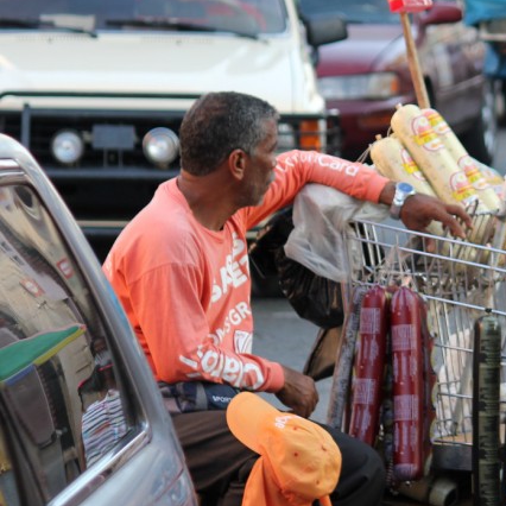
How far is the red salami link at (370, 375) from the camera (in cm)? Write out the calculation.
Opposite edges: (378, 285), (360, 440)
Physical span ~ 37.6 cm
Span in pixels = sqrt((378 - 360)**2 + (440 - 285)**2) = 156 px
Focal length ~ 3860 px
Depth = focal length * physical span / span in pixels = 3860 * 37.6 / 156 = 930.4 cm
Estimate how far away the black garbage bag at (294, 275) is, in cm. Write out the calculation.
Opposite edges: (271, 218), (338, 327)
Physical span ~ 32.8 cm
Span in pixels = sqrt((338 - 271)**2 + (327 - 218)**2) = 128 px
Depth = focal length * physical span / span in pixels = 3860 * 32.8 / 128 = 989.1 cm
